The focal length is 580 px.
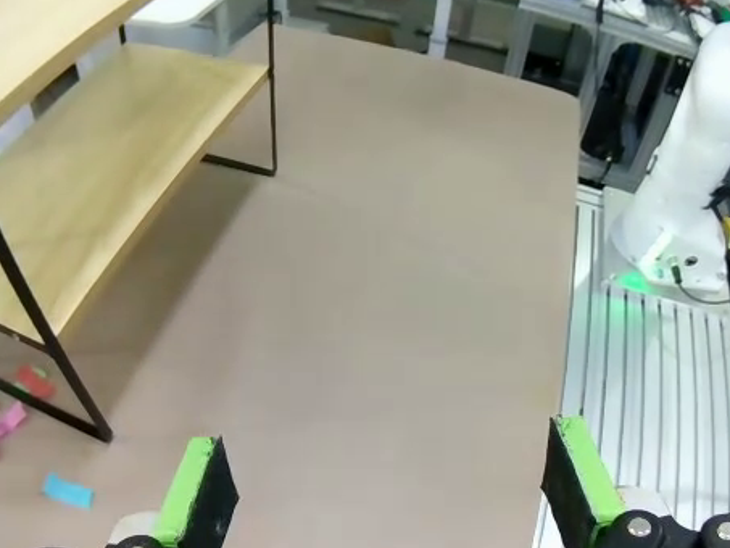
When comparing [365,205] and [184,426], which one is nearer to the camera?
[184,426]

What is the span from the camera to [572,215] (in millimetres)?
756

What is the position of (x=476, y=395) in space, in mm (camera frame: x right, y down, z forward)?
(111, 121, 567)

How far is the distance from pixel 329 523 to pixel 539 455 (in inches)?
8.22

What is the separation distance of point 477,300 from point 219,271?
0.289m

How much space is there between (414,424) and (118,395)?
289 millimetres

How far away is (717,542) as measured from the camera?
0.085m

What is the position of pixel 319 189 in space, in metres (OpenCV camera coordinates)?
(-0.057, -0.108, 0.739)

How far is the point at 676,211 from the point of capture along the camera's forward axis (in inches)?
31.57

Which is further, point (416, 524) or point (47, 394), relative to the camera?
point (47, 394)

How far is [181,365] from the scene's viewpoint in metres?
0.558

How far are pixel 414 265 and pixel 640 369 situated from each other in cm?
38.0

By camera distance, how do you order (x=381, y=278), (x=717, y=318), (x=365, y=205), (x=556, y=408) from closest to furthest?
(x=556, y=408)
(x=381, y=278)
(x=365, y=205)
(x=717, y=318)

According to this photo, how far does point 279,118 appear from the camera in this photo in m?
0.835

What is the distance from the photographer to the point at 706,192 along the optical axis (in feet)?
2.498

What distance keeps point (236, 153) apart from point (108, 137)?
10.30 inches

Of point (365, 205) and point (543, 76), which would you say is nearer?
point (365, 205)

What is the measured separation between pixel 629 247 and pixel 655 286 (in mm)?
76

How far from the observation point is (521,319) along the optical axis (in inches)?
24.90

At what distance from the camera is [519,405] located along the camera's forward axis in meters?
0.563

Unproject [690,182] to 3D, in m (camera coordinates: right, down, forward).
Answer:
(0.476, -0.131, 0.758)

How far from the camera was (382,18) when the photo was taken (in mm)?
2996

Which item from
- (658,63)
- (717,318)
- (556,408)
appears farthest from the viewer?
(658,63)
